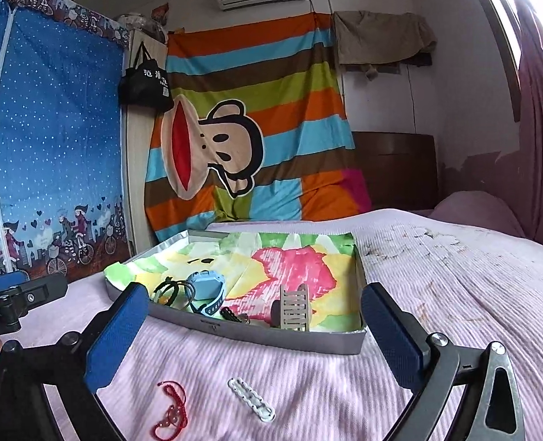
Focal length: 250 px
more remote of the spot at (304,94) and the spot at (255,248): The spot at (304,94)
distance from camera to the spot at (436,153): 1.5 m
direct distance the spot at (400,39)–the spot at (418,194): 1.1 m
the spot at (236,314) camera range: 0.3 m
the spot at (176,305) observed depth: 0.3 m
